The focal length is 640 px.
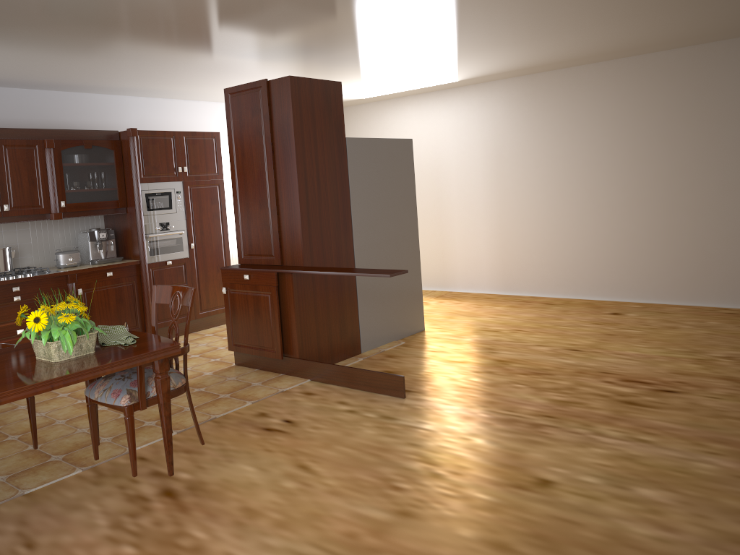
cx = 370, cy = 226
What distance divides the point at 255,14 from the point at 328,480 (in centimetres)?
269

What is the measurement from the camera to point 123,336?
2.81 m

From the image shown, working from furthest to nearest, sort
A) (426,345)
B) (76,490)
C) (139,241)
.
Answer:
(139,241) > (426,345) > (76,490)

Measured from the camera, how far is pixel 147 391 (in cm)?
276

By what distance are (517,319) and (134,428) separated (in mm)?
4122

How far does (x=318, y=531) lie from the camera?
256 cm

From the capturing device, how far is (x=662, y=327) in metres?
5.40

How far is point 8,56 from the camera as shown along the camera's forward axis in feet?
14.8

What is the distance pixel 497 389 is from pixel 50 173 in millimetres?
4086

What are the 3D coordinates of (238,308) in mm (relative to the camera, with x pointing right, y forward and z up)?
(-1012, 4931, -637)

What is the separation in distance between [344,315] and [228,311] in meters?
0.91

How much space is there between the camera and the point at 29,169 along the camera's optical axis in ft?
17.5

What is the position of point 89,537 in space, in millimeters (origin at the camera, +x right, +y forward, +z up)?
(-1158, 2636, -1283)

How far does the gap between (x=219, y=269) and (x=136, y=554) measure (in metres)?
4.34

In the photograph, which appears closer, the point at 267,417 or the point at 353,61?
the point at 267,417

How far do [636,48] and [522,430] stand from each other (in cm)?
405

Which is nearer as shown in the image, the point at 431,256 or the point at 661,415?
the point at 661,415

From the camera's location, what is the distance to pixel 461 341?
539 centimetres

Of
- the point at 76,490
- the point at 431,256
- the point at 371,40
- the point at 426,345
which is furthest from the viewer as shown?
the point at 431,256

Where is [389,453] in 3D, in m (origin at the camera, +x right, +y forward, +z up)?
(0.10, 3.25, -1.15)

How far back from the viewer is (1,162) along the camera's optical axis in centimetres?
518

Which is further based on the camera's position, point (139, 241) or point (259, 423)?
point (139, 241)

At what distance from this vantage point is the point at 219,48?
473 cm
